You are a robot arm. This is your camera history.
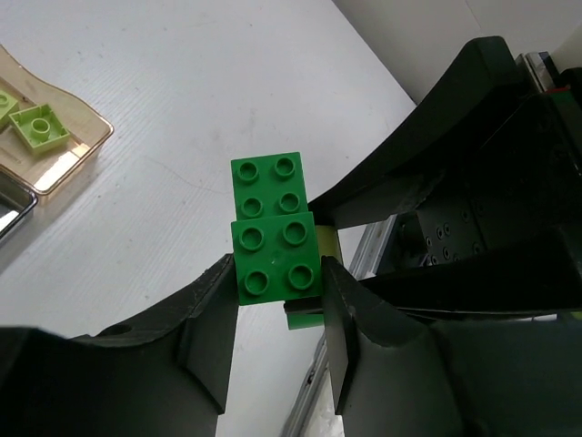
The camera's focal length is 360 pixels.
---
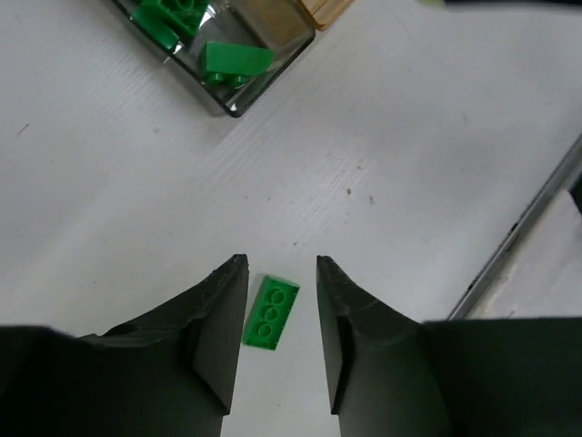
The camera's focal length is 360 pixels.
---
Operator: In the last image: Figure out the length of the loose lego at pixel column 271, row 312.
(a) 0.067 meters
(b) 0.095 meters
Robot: a
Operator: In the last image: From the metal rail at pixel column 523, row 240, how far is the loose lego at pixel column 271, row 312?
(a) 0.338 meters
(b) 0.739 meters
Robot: a
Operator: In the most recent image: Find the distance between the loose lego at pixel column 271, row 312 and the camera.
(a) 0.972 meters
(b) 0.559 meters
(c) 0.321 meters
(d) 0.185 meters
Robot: c
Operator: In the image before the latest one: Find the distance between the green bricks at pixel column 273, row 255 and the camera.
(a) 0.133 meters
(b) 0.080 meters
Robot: a
